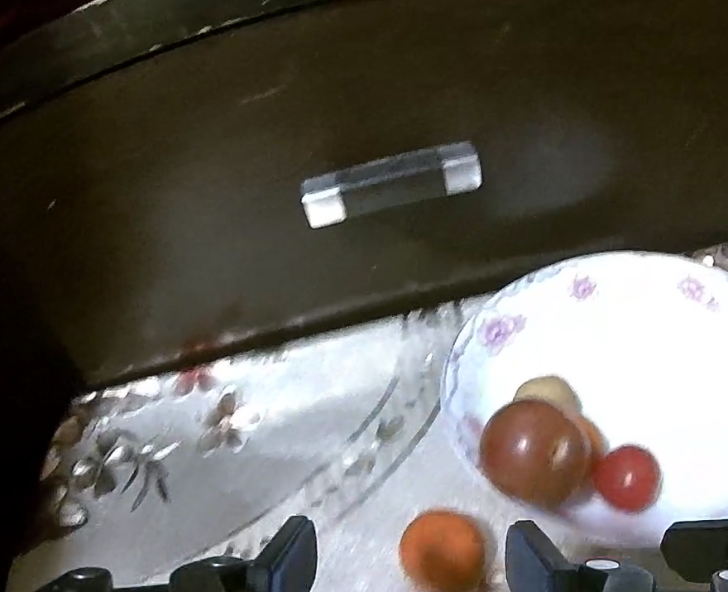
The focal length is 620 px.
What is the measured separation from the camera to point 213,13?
0.259 m

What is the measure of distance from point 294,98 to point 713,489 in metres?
0.264

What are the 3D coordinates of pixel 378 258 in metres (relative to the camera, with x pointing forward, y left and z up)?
(0.348, -0.008, 0.021)

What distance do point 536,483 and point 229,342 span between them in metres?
0.223

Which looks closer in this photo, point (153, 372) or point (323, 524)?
point (323, 524)

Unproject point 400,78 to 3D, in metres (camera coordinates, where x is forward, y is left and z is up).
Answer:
(0.290, -0.017, 0.108)

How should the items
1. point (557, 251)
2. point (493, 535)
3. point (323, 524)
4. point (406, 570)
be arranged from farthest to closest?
1. point (557, 251)
2. point (323, 524)
3. point (493, 535)
4. point (406, 570)

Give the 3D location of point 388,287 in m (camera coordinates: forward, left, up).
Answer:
(0.359, -0.014, 0.005)

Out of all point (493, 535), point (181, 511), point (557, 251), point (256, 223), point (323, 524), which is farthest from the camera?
point (557, 251)

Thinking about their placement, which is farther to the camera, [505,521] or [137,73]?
[137,73]

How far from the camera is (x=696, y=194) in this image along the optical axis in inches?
13.31

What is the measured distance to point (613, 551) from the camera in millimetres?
222

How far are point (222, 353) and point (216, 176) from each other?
0.116 metres

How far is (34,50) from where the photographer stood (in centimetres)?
25.4

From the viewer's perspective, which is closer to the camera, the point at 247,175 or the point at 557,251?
the point at 247,175

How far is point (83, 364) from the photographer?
1.207 feet

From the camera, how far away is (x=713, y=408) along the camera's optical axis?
10.08 inches

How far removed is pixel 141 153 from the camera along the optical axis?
0.296 metres

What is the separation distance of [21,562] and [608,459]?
308 mm

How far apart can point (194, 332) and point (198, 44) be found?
0.172 metres

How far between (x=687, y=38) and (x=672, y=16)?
16 mm

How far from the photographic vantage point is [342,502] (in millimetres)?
278

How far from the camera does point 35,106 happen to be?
0.890 feet
